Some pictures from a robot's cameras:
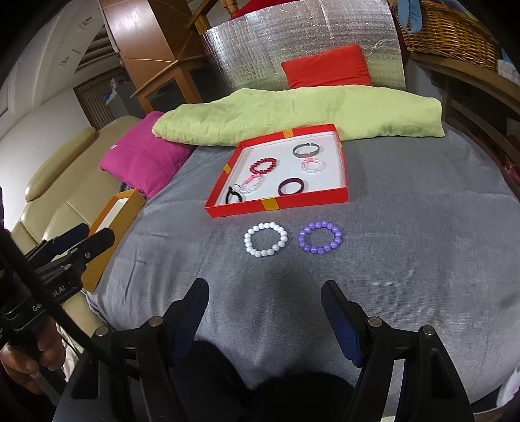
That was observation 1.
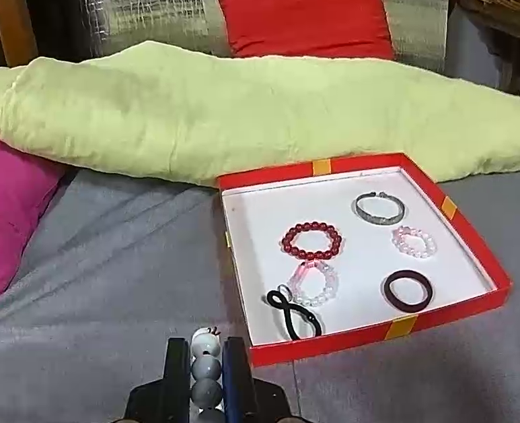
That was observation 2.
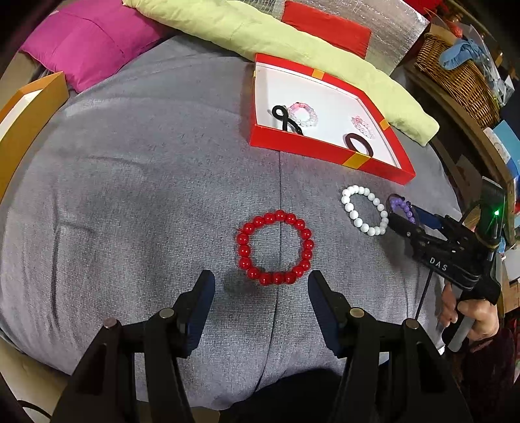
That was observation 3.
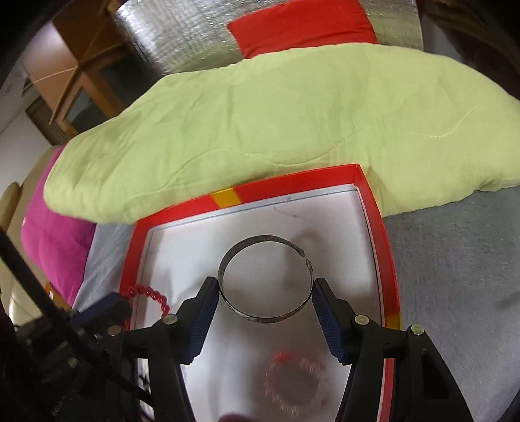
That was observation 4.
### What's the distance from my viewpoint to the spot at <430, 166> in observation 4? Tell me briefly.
The camera is 0.115 m from the spot at <430, 166> in observation 4.

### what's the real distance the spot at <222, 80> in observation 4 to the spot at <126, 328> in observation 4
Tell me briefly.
Somewhere around 0.383 m.

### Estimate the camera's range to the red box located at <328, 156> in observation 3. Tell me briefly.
Approximately 0.218 m.

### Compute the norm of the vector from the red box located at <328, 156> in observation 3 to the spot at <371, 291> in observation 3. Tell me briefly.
I'd say 0.157 m.

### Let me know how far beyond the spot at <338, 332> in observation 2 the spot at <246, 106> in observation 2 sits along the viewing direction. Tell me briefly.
The gap is 0.217 m.

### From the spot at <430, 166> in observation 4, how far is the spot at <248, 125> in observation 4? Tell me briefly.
Straight line: 0.159 m.

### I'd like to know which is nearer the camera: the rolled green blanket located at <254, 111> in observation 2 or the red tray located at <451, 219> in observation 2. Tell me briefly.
It's the red tray.

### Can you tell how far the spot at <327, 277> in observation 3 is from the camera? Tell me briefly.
The depth is 0.160 m.

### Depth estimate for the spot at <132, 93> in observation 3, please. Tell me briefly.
About 0.189 m from the camera.

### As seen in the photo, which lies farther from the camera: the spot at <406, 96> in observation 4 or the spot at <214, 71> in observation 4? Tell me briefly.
That would be the spot at <214, 71> in observation 4.

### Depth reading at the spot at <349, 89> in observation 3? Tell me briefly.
The depth is 0.349 m.

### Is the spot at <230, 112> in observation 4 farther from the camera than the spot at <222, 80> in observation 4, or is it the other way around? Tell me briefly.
That would be the spot at <222, 80> in observation 4.

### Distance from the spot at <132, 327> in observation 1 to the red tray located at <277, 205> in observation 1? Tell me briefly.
Just about 0.375 m.

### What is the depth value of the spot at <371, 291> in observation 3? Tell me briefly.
That's 0.167 m.

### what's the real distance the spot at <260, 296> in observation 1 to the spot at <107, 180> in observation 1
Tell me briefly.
approx 0.822 m

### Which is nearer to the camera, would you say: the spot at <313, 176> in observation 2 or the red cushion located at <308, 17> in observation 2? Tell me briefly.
It's the spot at <313, 176> in observation 2.

